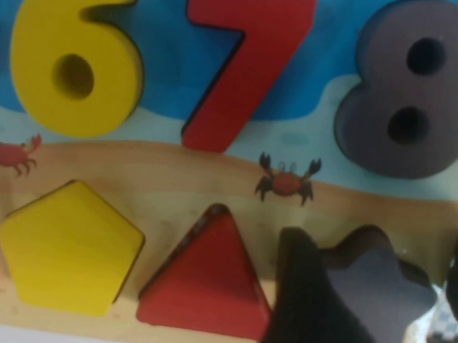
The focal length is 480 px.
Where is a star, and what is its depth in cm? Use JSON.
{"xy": [375, 292], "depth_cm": 11.5}
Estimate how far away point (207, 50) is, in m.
0.110
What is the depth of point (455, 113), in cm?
10.4
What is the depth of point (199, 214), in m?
0.124
